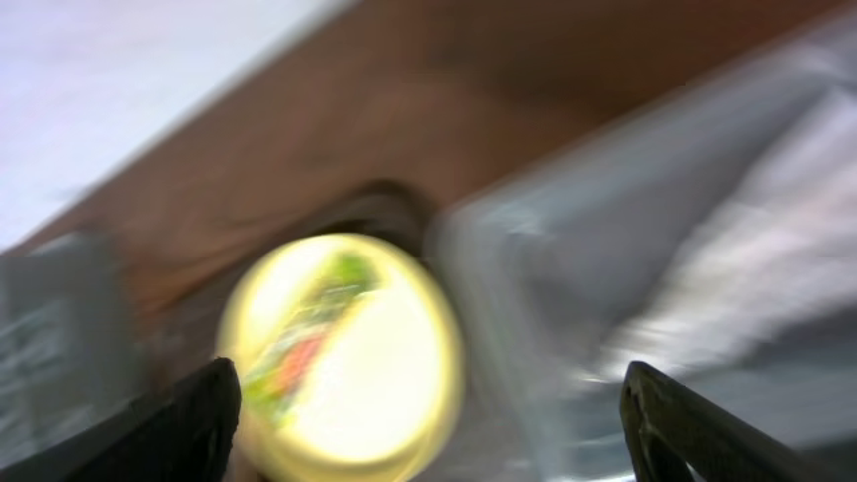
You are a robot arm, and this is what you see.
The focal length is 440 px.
wrist-cam vertical offset from the gripper's centerline to the yellow plate at (367,430) (m)	0.187 down
the yellow plate at (367,430) side relative to gripper (left/right)	left
